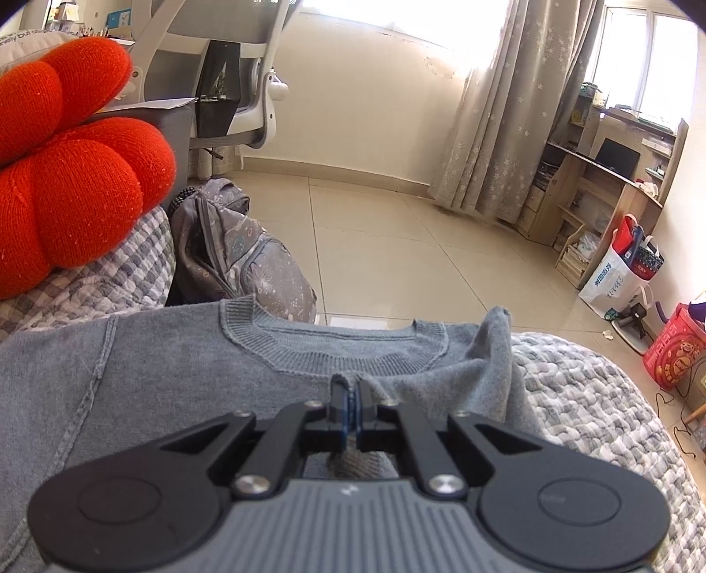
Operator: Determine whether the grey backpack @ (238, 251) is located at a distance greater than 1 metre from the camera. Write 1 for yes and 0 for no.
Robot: 0
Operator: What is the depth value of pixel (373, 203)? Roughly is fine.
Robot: 1.8 metres
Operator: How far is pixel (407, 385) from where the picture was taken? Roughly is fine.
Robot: 0.2 metres
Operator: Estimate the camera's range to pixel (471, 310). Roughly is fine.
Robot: 1.1 metres
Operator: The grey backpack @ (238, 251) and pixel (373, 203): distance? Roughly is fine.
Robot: 1.3 metres
